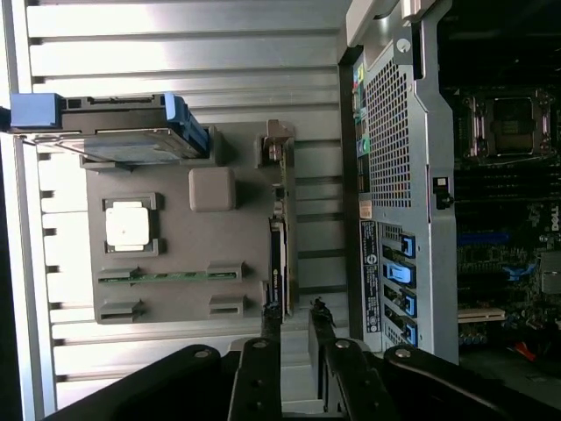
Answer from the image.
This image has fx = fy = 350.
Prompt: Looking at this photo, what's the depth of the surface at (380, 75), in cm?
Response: 27.7cm

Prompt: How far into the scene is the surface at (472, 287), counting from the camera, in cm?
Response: 36.7cm

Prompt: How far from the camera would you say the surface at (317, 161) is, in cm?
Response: 37.4cm

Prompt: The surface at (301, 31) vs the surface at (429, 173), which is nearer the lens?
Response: The surface at (429, 173)

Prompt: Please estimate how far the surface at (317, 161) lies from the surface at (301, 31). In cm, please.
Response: 14.1cm

